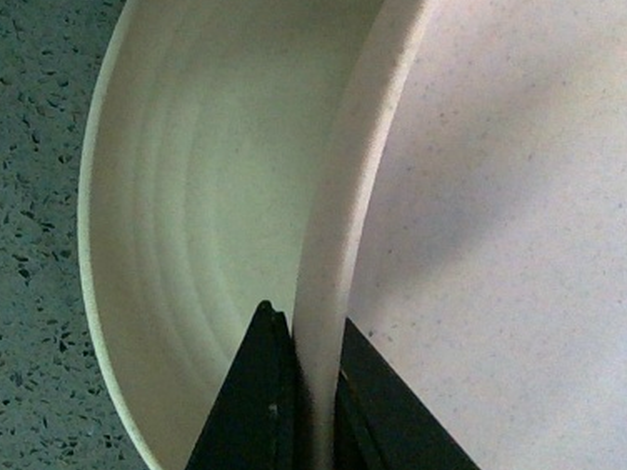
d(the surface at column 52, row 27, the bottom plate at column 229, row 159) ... 0.055 metres
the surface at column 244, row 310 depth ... 0.179 metres
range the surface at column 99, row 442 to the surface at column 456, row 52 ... 0.130 metres
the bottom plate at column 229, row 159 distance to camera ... 0.171 metres
